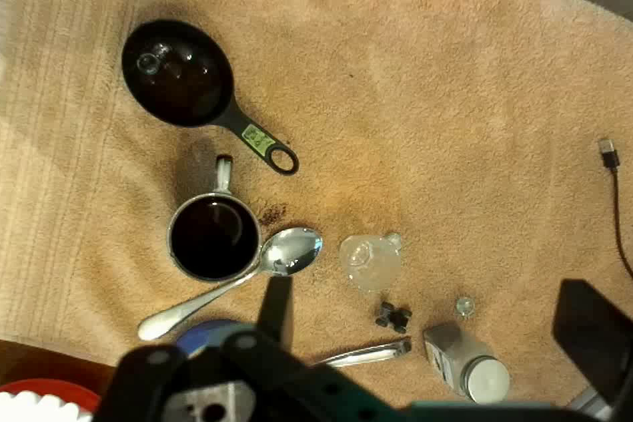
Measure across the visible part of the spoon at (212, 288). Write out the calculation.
True span ≈ 19.6 cm
Opposite edges: (139, 326), (320, 235)
Span in the image = sqrt((320 - 139)^2 + (326 - 235)^2) = 203 px
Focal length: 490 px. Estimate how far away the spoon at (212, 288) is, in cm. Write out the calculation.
Depth = focal length * true span / span in the image = 490 * 19.6 / 203 = 47.3 cm
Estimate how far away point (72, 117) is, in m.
0.430
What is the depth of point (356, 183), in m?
0.487
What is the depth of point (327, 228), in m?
0.488
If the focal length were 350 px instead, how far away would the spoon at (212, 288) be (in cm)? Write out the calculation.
Depth = focal length * true span / span in the image = 350 * 19.6 / 203 = 33.8 cm
